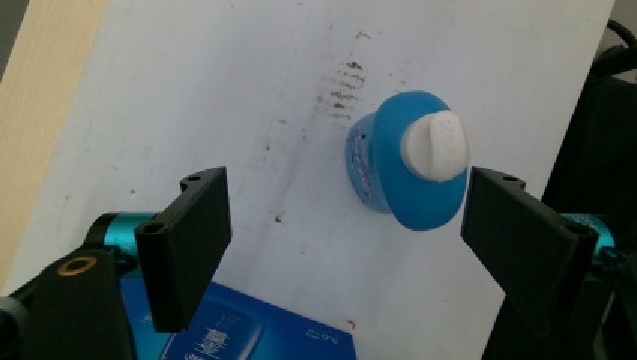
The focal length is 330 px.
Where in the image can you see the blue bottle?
(409,164)

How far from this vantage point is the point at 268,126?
34.3 centimetres

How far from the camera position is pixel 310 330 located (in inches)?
12.61

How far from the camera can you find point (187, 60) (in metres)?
0.34

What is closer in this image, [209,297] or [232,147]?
[209,297]

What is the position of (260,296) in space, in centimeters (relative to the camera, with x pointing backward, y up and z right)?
(-34.6, -12.4, -6.2)

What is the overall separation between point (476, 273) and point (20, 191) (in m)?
0.51

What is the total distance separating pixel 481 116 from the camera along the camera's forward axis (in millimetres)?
347

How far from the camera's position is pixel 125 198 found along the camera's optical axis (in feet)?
1.12

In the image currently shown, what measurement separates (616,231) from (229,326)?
0.27m

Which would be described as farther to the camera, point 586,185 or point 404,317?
point 586,185

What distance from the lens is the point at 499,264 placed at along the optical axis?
88mm

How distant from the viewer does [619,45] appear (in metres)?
0.96

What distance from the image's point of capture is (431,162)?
0.15m

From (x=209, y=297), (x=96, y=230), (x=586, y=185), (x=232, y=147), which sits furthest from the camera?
(x=586, y=185)

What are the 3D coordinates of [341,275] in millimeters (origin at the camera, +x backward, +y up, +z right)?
(-348, -101, 24)

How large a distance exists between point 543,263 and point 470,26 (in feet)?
1.14

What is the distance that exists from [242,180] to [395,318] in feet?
0.72
